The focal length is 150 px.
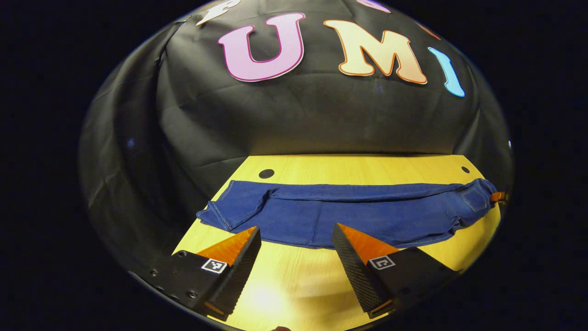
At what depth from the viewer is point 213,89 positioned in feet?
1.33

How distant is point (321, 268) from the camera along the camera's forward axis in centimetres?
20.6

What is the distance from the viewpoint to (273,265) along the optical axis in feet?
0.74

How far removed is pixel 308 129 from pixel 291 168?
0.524 ft

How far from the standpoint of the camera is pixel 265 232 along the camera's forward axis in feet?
0.96

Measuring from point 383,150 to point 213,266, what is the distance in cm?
57.6

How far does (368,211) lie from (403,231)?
106 mm

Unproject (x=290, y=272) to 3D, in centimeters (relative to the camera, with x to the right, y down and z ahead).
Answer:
(-0.6, 21.7, 20.7)

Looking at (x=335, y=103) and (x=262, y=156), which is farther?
(x=262, y=156)

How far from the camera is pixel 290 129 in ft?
1.60

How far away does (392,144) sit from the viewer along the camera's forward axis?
0.44m

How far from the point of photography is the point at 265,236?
0.28 metres

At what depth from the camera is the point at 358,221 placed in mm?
282

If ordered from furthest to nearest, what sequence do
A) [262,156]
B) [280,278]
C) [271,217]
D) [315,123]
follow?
[262,156] → [315,123] → [271,217] → [280,278]

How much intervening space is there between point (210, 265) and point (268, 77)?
1.609 ft

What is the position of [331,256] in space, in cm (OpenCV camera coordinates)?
(7.1, 18.8, 22.6)

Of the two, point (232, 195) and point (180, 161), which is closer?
point (232, 195)

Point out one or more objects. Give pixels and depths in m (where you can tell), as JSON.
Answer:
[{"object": "long blue denim jeans", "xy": [349, 216], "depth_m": 0.300}, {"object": "yellow wooden table", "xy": [294, 285]}, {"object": "cuffs", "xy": [220, 213], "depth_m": 0.347}]
